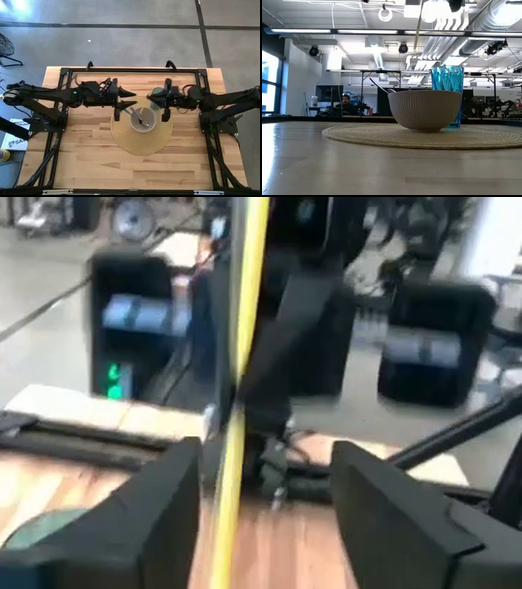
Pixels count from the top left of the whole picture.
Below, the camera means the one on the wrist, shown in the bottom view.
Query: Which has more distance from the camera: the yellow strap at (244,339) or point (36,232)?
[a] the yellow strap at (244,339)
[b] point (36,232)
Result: [b] point (36,232)
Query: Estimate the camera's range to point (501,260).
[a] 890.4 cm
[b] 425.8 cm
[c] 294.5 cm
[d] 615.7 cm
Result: [b] 425.8 cm
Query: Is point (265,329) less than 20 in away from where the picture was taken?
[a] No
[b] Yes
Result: [b] Yes
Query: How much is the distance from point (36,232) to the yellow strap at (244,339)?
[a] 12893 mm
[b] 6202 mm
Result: [b] 6202 mm
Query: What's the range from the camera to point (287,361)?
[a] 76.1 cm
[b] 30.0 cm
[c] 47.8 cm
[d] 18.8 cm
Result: [d] 18.8 cm
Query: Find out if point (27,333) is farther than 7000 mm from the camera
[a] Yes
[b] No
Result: [b] No
